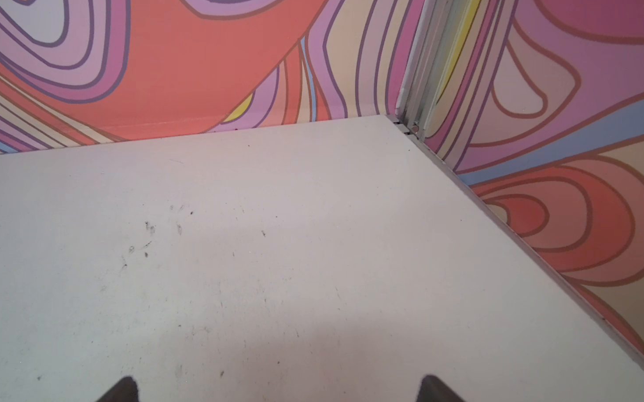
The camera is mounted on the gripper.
Tell me how far into the scene the surface at 116,329 sits, measured from the camera. The camera is 6.7 in from the surface at 116,329.
Estimate, in the real 3D scene, the distance from the surface at 145,82 to the surface at 116,329. That's roughly 11.8 in.
Compared with the surface at 628,357, is the surface at 589,198 closer to the camera? no
How far away from the viewer does the surface at 63,139 sit? It's about 13.8 in away.
